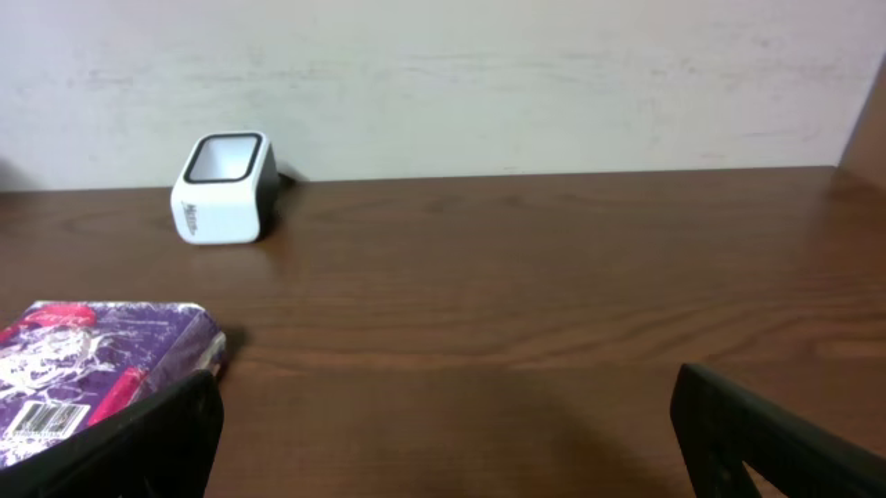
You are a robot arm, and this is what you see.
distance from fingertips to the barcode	24.0cm
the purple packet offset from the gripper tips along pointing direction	13.4cm
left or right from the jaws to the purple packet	Left
